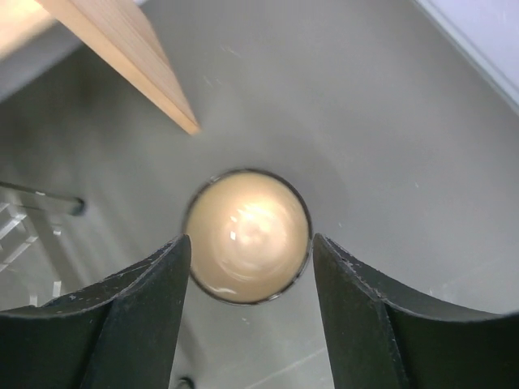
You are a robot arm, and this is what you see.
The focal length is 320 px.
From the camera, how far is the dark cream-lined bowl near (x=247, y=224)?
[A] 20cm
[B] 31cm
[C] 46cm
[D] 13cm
B
